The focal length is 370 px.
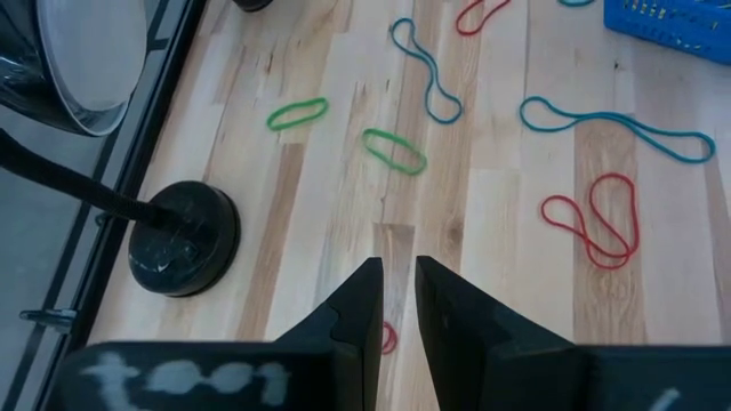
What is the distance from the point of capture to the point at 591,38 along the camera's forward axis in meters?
0.35

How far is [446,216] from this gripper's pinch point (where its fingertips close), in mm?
236

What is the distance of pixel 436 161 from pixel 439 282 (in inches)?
11.12

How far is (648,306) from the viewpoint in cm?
26.9

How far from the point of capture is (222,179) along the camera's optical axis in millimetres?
431

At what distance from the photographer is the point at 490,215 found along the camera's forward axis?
32.5cm

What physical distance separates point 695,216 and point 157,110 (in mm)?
583

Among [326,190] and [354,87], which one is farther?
[354,87]

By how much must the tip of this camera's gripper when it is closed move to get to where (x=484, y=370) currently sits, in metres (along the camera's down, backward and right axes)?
(0.007, 0.049, 0.009)

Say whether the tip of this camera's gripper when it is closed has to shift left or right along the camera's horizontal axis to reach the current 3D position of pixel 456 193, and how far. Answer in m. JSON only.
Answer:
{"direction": "right", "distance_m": 0.071}

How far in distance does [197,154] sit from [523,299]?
398 millimetres

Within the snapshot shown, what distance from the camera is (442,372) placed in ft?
0.27

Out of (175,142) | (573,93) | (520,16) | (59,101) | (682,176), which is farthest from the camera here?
(175,142)

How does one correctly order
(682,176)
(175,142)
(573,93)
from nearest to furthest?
(682,176), (573,93), (175,142)

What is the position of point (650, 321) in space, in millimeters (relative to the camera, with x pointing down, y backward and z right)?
(82, -266, 206)

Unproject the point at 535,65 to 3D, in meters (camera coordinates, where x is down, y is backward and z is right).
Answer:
(-0.140, -0.357, 0.162)

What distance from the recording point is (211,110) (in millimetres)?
472

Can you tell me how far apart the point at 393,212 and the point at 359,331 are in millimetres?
291

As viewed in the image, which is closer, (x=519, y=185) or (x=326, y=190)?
(x=519, y=185)

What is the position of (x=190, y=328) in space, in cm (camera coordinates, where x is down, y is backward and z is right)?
(12.3, -38.0, -18.4)

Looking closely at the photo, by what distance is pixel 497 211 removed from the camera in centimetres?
32.4

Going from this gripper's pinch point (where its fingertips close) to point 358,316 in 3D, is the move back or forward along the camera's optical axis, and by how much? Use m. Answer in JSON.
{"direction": "back", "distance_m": 0.041}

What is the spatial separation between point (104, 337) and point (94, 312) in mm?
33

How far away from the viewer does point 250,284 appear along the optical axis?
37.6 cm

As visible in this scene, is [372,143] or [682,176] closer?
[682,176]

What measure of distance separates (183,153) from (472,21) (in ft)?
1.23

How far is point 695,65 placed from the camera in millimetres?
312
